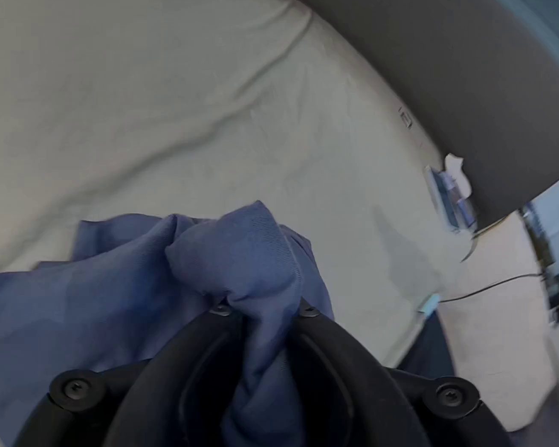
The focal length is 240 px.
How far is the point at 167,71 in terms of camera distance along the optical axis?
232 millimetres

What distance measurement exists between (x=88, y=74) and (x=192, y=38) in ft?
0.587

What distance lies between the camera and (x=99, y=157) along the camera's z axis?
165mm

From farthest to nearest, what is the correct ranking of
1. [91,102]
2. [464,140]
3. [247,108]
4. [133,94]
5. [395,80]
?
[395,80] → [464,140] → [247,108] → [133,94] → [91,102]

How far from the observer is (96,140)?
0.166 meters

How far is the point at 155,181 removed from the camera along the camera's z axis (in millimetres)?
191

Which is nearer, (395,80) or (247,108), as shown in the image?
(247,108)

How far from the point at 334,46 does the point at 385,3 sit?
376mm

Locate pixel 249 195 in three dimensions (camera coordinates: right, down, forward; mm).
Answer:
(-29, -26, 233)

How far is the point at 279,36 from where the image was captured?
16.16 inches

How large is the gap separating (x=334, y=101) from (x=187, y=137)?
0.951ft

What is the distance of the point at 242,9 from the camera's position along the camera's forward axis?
1.326 feet

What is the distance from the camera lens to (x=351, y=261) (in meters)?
0.279

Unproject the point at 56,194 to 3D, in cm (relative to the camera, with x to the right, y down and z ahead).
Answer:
(-17.7, -1.6, 13.8)

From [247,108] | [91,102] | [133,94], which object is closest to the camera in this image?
[91,102]

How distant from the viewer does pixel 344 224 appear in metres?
0.293

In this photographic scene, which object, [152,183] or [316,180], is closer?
[152,183]

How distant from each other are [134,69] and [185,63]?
70 millimetres

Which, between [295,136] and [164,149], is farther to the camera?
[295,136]

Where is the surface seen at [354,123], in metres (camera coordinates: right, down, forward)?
(0.135, -0.173, 0.393)

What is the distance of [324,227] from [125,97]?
0.261 metres

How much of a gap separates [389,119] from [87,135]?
58.2 cm

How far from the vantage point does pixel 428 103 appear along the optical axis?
0.620 metres
